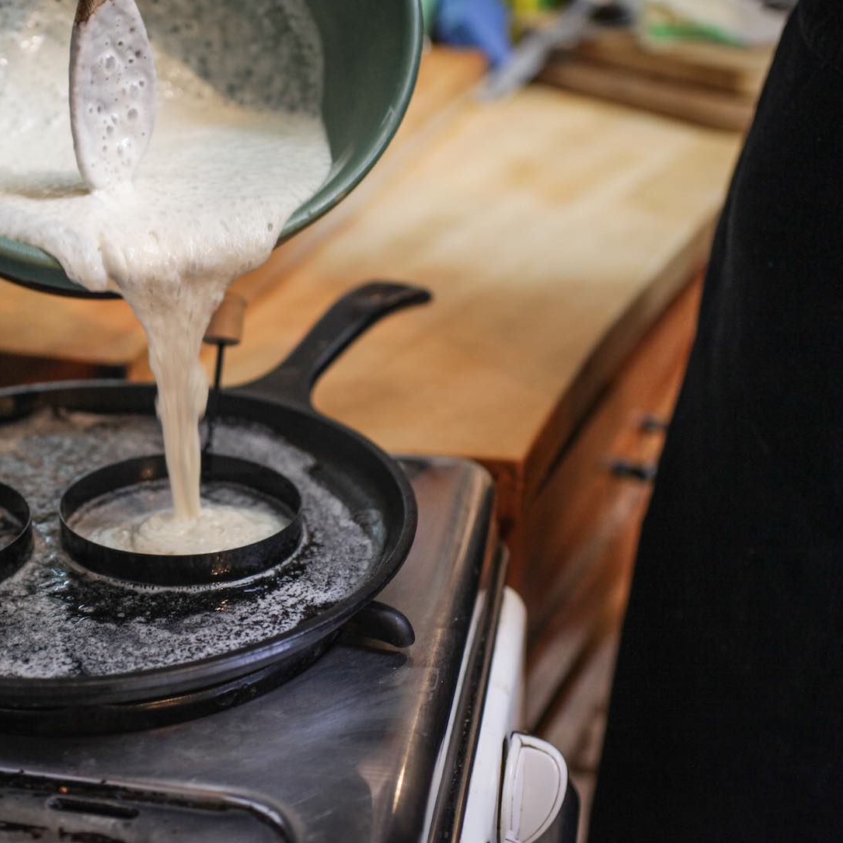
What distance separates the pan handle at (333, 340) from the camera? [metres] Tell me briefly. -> From the viewpoint of this photo, the pan handle at (333, 340) is 0.966 m away.
